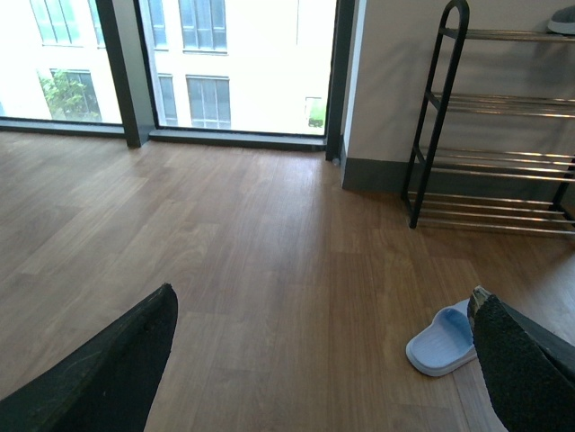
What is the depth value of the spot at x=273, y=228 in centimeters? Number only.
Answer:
105.2
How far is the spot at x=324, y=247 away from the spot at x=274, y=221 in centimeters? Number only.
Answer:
19.0
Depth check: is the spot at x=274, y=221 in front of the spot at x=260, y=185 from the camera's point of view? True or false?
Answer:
True
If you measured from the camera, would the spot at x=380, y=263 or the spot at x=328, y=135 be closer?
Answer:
spot at x=380, y=263
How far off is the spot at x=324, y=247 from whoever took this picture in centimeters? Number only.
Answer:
97.4
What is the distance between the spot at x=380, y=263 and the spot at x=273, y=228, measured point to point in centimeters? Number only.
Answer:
32.1
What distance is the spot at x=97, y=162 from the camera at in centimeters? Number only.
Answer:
145.8
